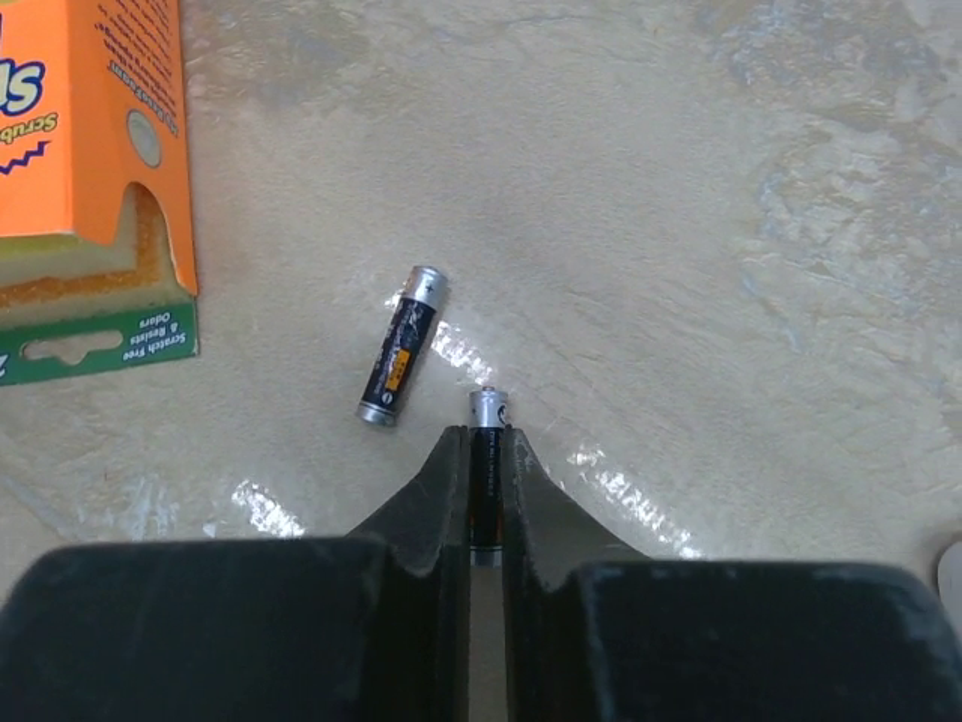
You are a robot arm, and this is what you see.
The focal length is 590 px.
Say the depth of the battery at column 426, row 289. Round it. approx. 15 centimetres
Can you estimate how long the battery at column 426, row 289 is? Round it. approx. 4 centimetres
